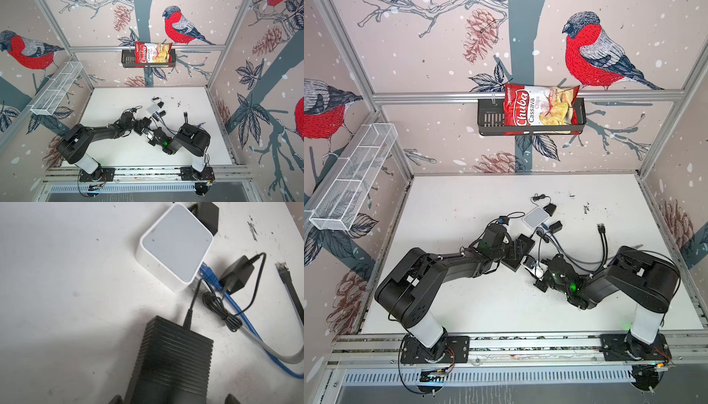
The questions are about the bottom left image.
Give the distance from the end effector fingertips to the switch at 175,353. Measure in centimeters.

3.8

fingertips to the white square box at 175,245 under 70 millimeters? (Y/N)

N

